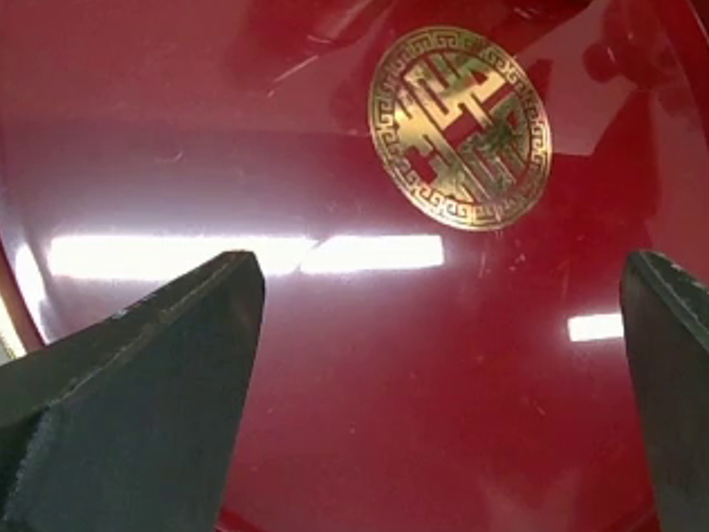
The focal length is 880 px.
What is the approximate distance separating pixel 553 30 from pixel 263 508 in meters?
0.190

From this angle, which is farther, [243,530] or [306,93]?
[306,93]

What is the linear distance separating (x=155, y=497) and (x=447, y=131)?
0.190 meters

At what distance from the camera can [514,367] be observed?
271 millimetres

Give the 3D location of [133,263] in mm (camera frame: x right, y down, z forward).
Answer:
(-54, -1, 228)

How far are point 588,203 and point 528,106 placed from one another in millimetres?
40

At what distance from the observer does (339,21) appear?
0.880 ft

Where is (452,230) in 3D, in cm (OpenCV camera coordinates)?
(3.1, -1.1, 27.1)

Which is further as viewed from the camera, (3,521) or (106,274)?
(106,274)

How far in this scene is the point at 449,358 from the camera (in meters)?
0.261

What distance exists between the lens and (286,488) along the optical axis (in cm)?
23.3

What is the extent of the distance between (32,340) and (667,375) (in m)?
0.142

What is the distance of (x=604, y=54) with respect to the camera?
1.041 ft

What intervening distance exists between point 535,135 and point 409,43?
54mm

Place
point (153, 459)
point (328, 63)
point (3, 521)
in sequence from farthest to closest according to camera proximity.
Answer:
1. point (328, 63)
2. point (153, 459)
3. point (3, 521)

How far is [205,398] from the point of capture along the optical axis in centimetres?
12.6

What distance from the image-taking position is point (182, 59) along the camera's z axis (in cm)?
24.4

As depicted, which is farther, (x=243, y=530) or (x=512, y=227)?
(x=512, y=227)

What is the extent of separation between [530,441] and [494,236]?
64 mm

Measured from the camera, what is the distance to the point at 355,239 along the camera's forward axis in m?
0.256

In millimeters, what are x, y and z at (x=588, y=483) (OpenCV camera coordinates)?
(73, 68, 274)

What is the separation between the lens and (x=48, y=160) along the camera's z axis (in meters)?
0.223

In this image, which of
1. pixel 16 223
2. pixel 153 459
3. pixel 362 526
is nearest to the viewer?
pixel 153 459
